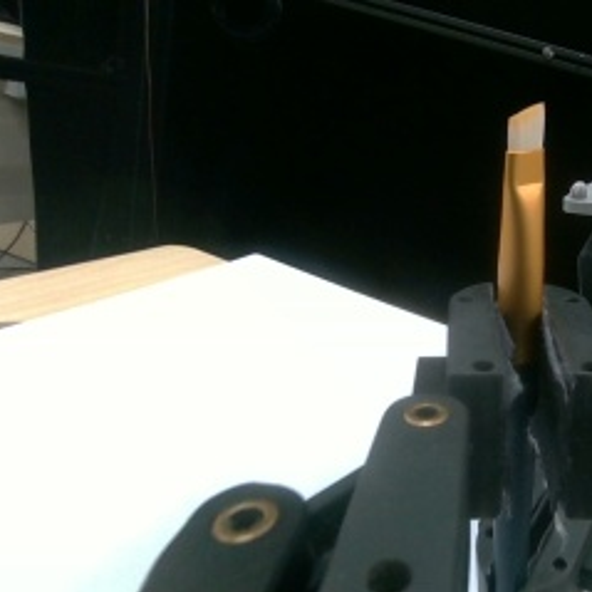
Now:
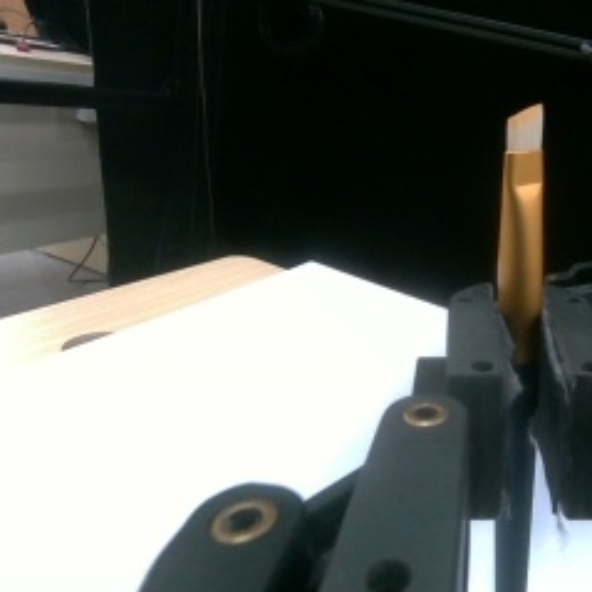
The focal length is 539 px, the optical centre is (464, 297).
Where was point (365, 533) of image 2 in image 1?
on the gripper
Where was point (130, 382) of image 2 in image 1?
[35, 379]
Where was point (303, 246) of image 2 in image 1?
[253, 239]
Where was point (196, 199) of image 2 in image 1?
[138, 186]
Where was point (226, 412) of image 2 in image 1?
[147, 413]
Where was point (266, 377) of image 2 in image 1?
[196, 376]
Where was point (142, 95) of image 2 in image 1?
[79, 71]
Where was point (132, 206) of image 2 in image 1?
[65, 191]
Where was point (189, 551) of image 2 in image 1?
on the gripper
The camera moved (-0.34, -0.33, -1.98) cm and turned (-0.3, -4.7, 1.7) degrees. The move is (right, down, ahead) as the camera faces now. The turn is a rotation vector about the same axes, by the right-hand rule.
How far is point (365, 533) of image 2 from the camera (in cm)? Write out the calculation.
Same point in image 1: it moves with the camera, so can't triangulate
Depth by eye ≈ 5.0 cm
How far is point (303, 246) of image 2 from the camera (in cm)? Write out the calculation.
Same point in image 1: (253, 239)
Lens distortion: small
Corrected for the turn = (253, 239) rotated by (0.3, 4.7, -1.7) degrees = (301, 243)
Shift in y = 243 − 246 = -3 px, too small to triangulate
Depth by eye ≈ 148.7 cm
